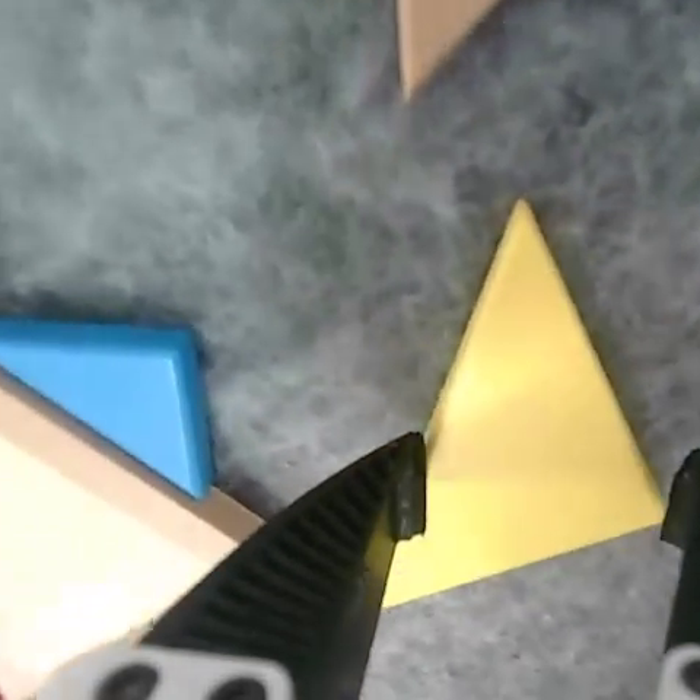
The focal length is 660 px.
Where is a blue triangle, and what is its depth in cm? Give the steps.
Pixel: (127, 379)
Edge pixels: (87, 423), (151, 328)
Size in the image = sqrt((151 - 87)^2 + (423 - 328)^2) = 115 px
Physical size: about 2.3 cm
Depth = focal length * physical size / size in the image = 660 * 2.3 / 115 = 13.2 cm
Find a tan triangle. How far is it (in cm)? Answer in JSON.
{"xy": [432, 25], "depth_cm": 9.0}
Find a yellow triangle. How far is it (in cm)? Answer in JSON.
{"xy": [538, 474], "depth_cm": 13.6}
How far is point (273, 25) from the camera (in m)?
0.10
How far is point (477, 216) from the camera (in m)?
0.11
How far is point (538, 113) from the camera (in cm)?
10.2
